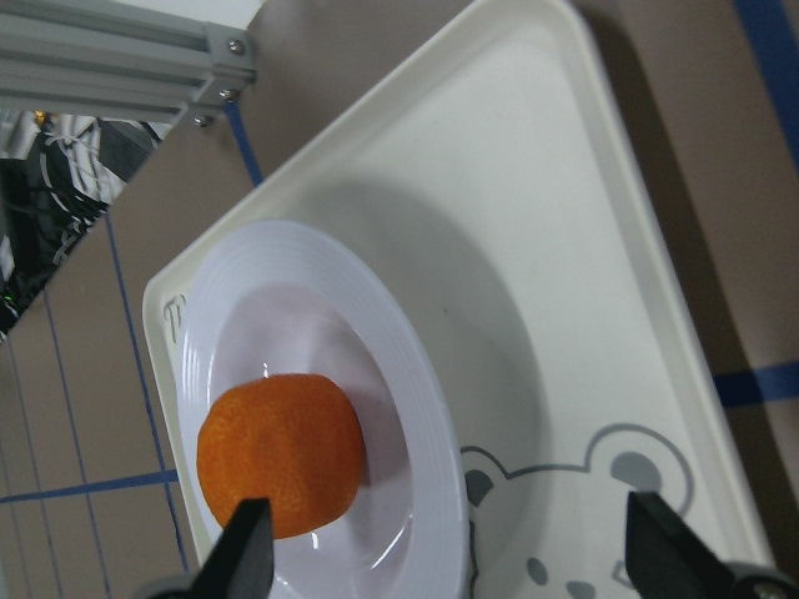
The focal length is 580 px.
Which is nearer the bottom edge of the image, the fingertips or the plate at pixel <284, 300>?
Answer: The fingertips are closer to the bottom edge than the plate at pixel <284, 300>.
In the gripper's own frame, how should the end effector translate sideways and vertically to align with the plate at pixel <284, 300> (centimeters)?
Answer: Move 7.1 centimeters left and 4.7 centimeters up.
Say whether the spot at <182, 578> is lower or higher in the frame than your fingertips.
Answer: The spot at <182, 578> is lower in the frame.
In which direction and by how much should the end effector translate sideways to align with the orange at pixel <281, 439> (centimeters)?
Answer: 6.3 centimeters left or so.
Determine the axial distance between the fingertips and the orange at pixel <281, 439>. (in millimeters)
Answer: It's 81 millimeters.
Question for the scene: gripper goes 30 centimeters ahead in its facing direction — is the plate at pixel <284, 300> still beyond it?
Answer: nope
